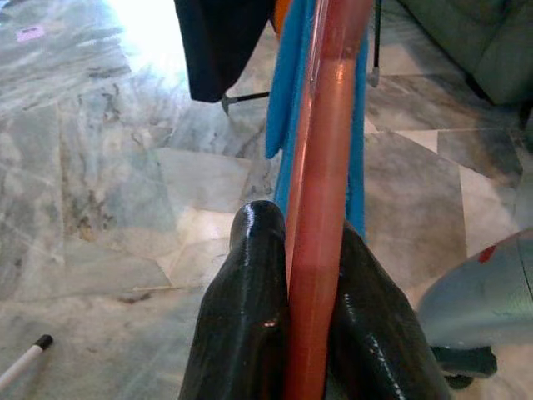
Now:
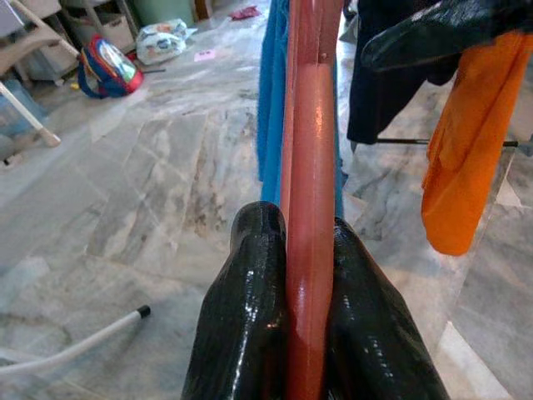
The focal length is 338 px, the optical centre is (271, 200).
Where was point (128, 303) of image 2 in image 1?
[21, 341]
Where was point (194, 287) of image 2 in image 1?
[98, 296]
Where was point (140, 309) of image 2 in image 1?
[39, 342]
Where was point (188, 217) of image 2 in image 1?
[68, 225]
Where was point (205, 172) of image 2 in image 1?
[73, 170]
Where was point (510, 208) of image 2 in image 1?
[369, 136]
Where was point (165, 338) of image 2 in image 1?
[79, 359]
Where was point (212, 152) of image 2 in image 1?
[76, 146]
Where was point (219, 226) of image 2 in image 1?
[107, 224]
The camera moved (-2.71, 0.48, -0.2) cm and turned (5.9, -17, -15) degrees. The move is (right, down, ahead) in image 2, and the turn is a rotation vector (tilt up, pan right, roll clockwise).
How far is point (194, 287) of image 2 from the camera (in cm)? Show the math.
Same point in image 1: (98, 296)
Lens distortion: small
With the camera's turn undone = (98, 296) rotated by (-5.9, 17, 15) degrees = (186, 290)
Parallax in x = 186 − 194 = -8 px, too small to triangulate
Depth by eye ≈ 92.1 cm
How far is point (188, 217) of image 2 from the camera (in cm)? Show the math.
Same point in image 1: (68, 225)
Lens distortion: small
With the camera's turn undone = (68, 225) rotated by (-5.9, 17, 15) degrees = (181, 220)
Parallax in x = 181 − 188 = -7 px, too small to triangulate
Depth by eye ≈ 109.7 cm
